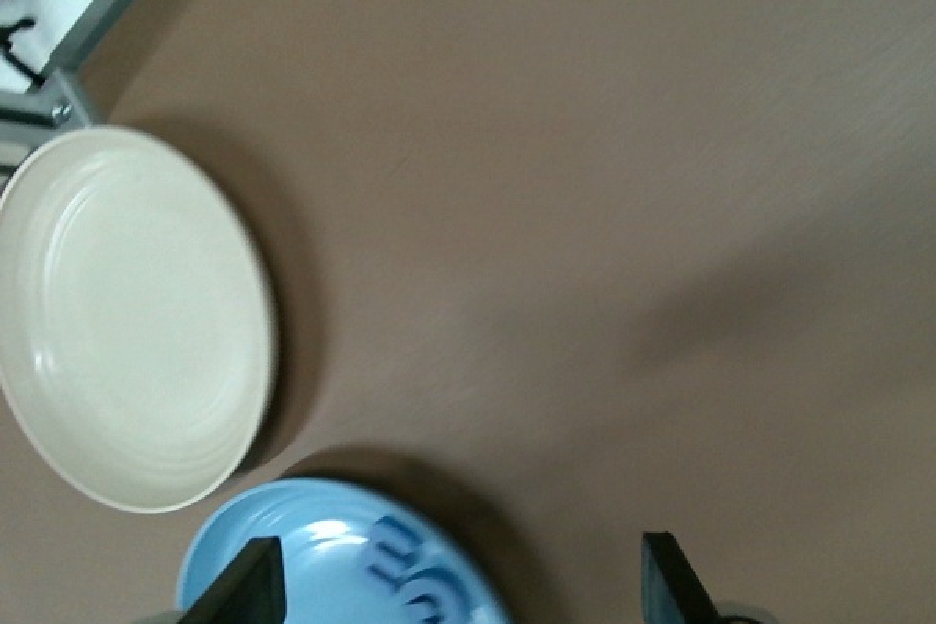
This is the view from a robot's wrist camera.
the blue plate seen at (392, 616) left/right of gripper: Left.
the blue plate seen at (392, 616) depth value: 29 cm.
pre-approach TCP alignment for the cream plate seen at (137, 328): Left 19 cm / up 4 cm.
forward reach from the fingertips to the cream plate seen at (137, 328): 17 cm.
